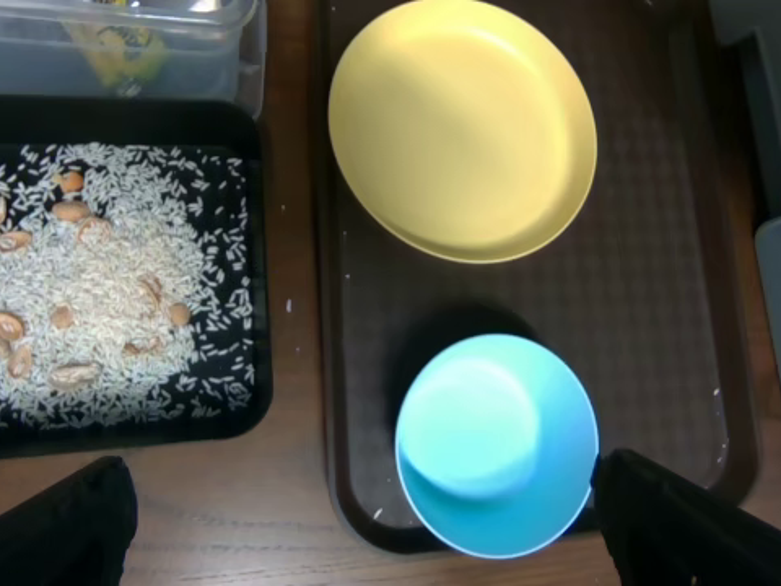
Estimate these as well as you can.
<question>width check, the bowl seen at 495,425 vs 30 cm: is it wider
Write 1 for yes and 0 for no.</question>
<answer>0</answer>
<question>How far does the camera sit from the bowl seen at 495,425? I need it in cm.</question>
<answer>32.7 cm</answer>
